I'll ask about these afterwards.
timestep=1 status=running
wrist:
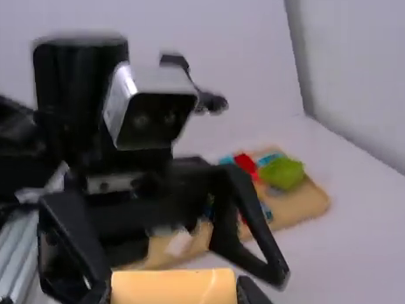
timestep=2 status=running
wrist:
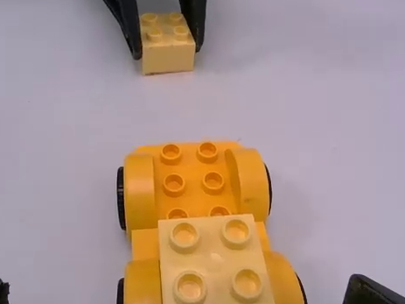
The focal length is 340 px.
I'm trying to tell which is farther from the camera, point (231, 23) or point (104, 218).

point (231, 23)

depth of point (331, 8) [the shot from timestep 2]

0.288m

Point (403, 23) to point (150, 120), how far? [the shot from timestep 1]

0.506m

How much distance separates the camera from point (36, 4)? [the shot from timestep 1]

0.712m

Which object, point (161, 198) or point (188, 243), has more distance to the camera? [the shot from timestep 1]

point (188, 243)

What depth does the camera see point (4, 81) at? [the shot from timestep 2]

0.204m

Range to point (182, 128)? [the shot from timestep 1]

0.206m

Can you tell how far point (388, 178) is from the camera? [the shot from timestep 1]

0.606m

